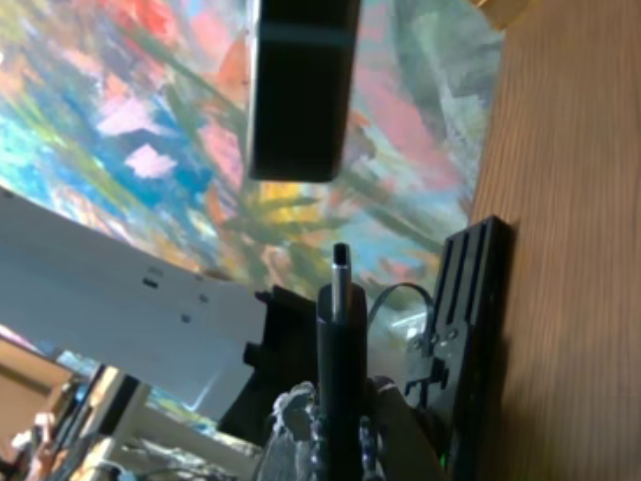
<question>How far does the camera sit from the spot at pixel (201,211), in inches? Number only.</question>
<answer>54.8</answer>
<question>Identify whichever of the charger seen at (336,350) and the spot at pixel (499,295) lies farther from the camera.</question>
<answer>spot at pixel (499,295)</answer>
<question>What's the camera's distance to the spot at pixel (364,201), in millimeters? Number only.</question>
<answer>1138</answer>
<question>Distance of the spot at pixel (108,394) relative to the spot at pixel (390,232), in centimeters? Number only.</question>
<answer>79.9</answer>
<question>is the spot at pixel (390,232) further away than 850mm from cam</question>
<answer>yes</answer>
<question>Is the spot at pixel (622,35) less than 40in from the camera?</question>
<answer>yes</answer>
